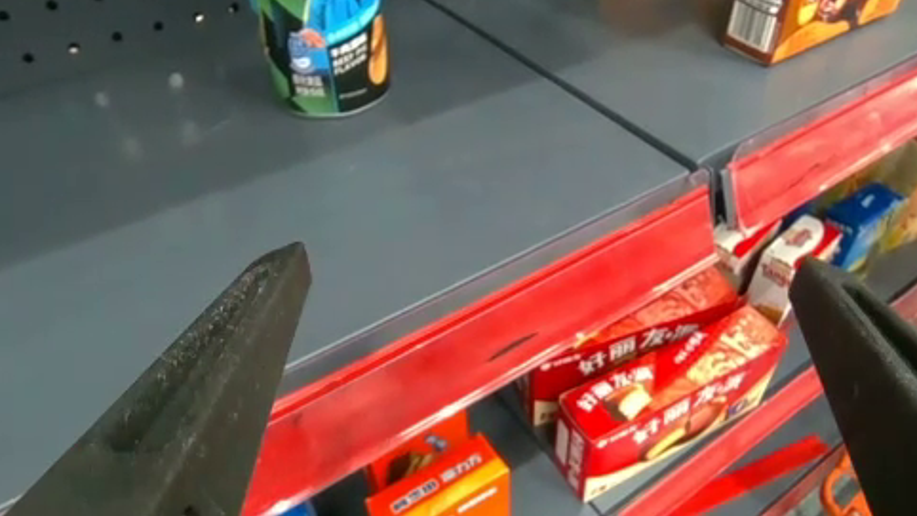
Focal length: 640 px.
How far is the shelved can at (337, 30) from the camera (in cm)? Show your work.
True size ≈ 6.3 cm
Opposite edges: (261, 39), (384, 26)
Size in pixels = sqrt((384 - 261)^2 + (39 - 26)^2) = 124 px
Distance from the camera = focal length * true size / size in pixels = 640 * 6.3 / 124 = 32.5 cm
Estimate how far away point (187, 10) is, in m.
0.401
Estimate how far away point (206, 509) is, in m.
0.086
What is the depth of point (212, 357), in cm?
9.5
